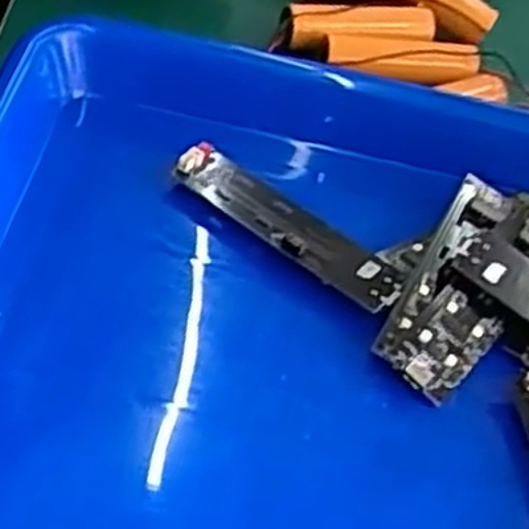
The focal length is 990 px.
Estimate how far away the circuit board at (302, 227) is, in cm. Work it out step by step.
Opposite edges: (179, 156), (396, 299)
Actual size ≈ 9.1 cm
Size in the image = sqrt((396 - 179)^2 + (299 - 156)^2) = 260 px
Distance = focal length * actual size / size in the image = 990 * 9.1 / 260 = 34.6 cm
